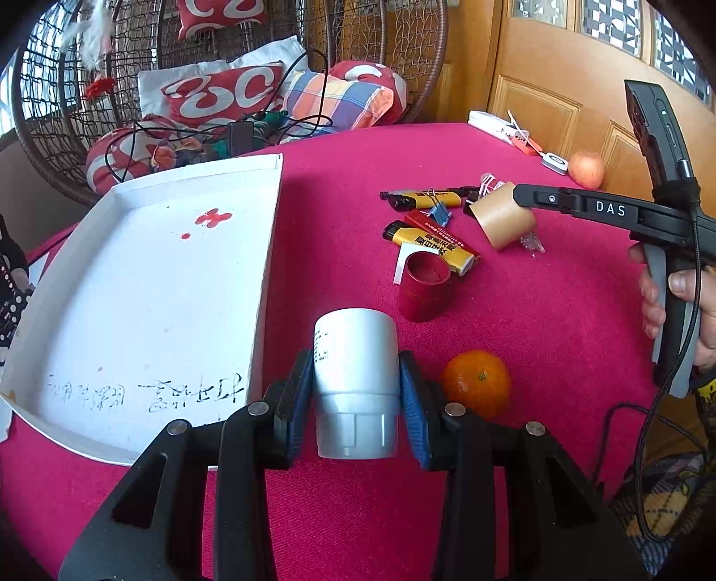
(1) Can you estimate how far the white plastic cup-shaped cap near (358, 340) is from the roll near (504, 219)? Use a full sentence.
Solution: The roll and the white plastic cup-shaped cap sit about 0.177 m from each other.
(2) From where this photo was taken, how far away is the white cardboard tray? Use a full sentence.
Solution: Along the camera's viewing axis, the white cardboard tray is 0.191 m out.
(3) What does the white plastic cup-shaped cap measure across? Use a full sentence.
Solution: In reality, the white plastic cup-shaped cap is 0.032 m wide.
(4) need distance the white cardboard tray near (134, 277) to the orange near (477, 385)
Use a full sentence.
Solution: As the crow flies, the white cardboard tray to the orange is 0.276 m.
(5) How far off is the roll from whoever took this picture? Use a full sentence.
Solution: The depth at the roll is 0.201 m.
